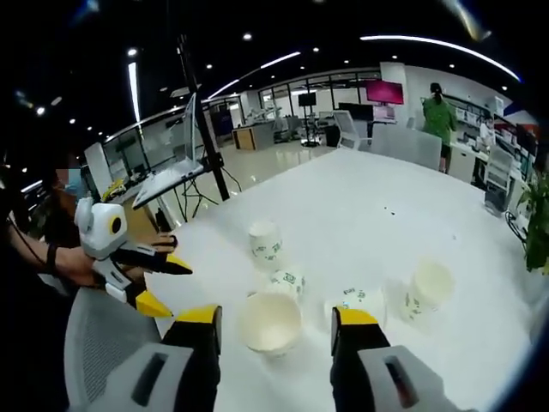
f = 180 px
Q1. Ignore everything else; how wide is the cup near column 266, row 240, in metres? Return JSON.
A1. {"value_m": 0.058}

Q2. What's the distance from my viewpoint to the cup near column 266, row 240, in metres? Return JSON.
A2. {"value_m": 0.317}

